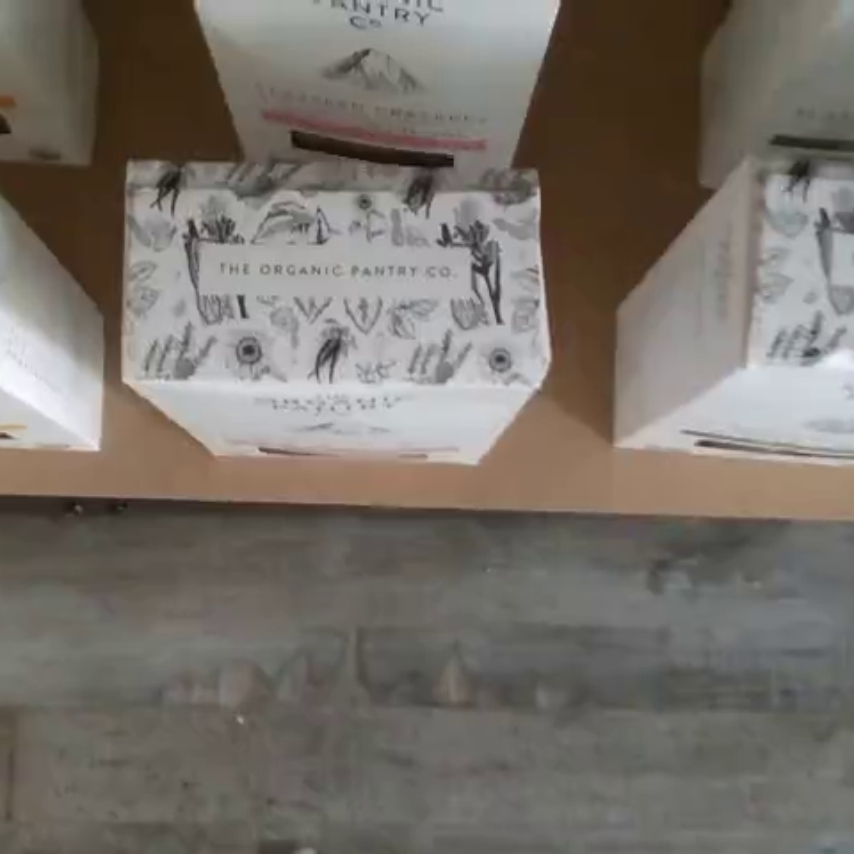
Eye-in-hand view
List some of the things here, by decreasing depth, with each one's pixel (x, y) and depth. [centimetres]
white patterned box: [404, 82], 39.2 cm
white patterned box: [328, 308], 30.2 cm

